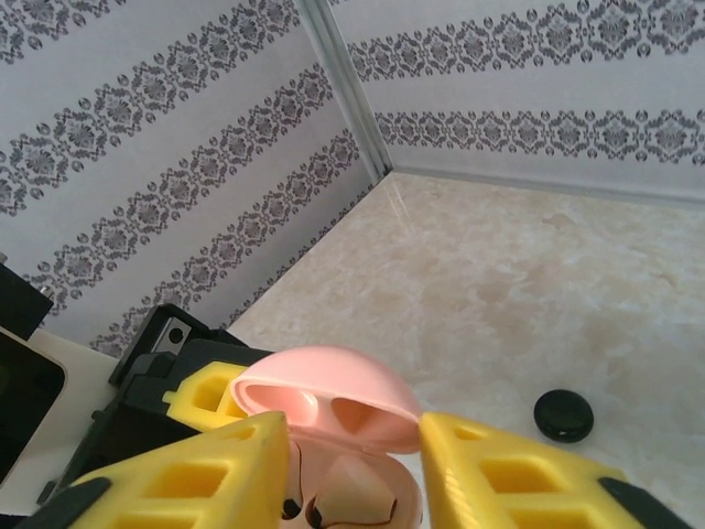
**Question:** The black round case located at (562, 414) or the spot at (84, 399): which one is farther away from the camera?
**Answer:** The black round case located at (562, 414).

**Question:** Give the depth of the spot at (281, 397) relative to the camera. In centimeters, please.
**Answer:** About 10.6 cm.

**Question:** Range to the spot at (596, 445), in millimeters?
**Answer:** About 371 mm.

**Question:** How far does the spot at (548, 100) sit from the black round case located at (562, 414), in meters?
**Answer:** About 0.414 m.

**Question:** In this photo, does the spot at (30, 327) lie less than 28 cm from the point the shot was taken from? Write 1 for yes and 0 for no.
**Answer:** 1

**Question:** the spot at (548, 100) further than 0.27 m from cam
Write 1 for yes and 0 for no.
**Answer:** 1

